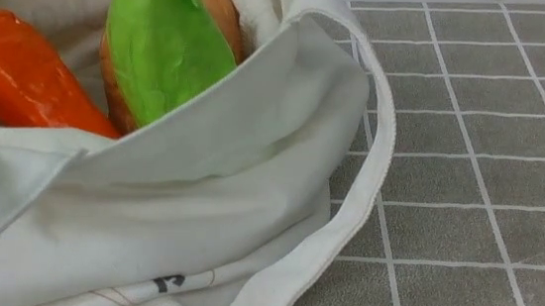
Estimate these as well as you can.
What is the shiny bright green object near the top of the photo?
It looks like a smooth green gripper finger or a toy vegetable, but its exact identity isn't clear.
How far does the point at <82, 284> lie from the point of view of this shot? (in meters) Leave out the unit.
0.295
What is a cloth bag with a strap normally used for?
It is normally used for carrying things such as groceries.
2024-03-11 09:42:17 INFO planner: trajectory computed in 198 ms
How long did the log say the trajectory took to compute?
The log says it took 198 ms.
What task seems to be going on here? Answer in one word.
Packing
